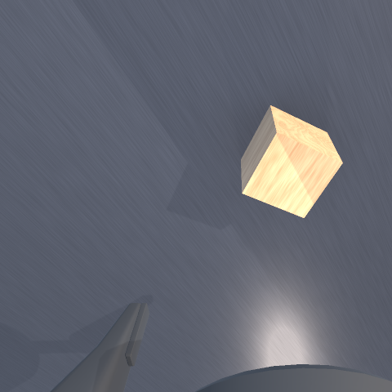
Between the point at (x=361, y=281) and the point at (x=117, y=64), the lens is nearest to the point at (x=117, y=64).
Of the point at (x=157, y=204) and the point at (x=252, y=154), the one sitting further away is the point at (x=157, y=204).
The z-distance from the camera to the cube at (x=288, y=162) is 19.3 centimetres.
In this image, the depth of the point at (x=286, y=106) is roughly 21.7 centimetres.
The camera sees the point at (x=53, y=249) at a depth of 29.2 centimetres.
